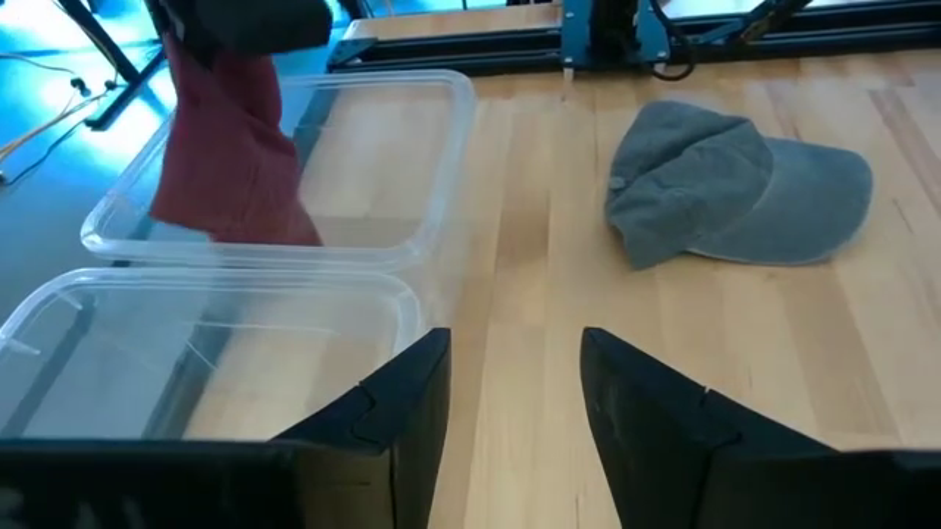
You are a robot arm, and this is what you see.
What is the Euclidean distance between the cloth at 230,177 and the hat at 727,193, in m? 0.364 m
the hat at 727,193, width
Report lengths in m. 0.127 m
For this image, determine the depth of the hat at 727,193. Report lengths in m. 0.379 m
